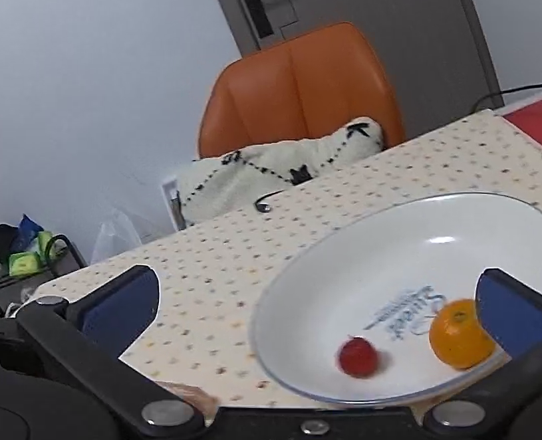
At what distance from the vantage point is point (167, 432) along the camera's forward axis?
5.8 centimetres

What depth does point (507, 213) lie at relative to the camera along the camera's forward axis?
12.66 inches

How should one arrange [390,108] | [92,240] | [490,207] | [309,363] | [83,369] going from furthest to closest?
[92,240]
[390,108]
[490,207]
[309,363]
[83,369]

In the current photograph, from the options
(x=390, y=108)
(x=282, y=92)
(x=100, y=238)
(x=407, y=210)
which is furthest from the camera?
(x=100, y=238)

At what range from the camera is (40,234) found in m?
1.960

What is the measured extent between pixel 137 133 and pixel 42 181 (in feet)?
1.656

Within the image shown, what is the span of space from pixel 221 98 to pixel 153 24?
0.817m

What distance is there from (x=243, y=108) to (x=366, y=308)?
0.839 m

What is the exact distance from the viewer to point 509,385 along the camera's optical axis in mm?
64

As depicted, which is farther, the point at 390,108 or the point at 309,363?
the point at 390,108

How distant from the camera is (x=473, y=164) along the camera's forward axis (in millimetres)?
489

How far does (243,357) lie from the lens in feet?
1.221

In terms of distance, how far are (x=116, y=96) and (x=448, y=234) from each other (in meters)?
1.720

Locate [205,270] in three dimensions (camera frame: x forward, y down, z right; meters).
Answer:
(0.542, 0.056, -0.072)

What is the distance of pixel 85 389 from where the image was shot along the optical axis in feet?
0.222

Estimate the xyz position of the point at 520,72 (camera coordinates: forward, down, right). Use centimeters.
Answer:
(148.9, -48.7, 85.0)

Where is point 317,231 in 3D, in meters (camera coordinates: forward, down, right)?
(0.511, 0.012, 0.048)

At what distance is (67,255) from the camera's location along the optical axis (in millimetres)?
2027

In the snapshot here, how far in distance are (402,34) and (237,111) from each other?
0.928 meters

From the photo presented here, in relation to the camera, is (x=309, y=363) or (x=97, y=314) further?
(x=309, y=363)

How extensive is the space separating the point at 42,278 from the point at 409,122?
1.630 metres

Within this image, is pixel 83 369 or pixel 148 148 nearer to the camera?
pixel 83 369

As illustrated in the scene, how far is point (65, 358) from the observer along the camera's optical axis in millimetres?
73
